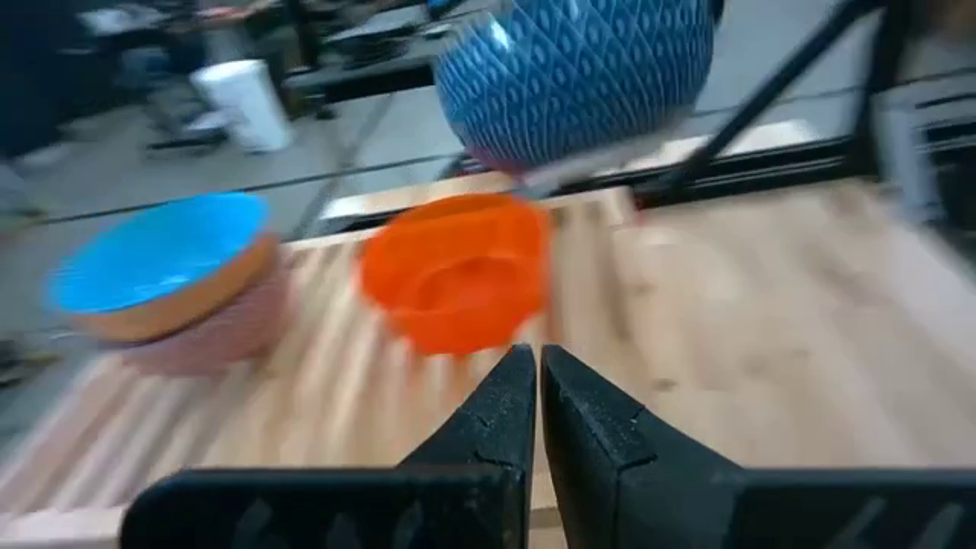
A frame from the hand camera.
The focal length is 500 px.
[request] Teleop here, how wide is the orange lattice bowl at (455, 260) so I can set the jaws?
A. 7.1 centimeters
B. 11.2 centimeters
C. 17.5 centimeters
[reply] B. 11.2 centimeters
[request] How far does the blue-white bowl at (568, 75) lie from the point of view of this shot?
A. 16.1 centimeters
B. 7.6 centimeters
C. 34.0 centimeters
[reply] A. 16.1 centimeters
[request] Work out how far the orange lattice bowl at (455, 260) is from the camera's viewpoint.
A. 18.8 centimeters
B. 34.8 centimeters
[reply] B. 34.8 centimeters
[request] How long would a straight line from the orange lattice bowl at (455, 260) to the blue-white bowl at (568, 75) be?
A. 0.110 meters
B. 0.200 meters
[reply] B. 0.200 meters
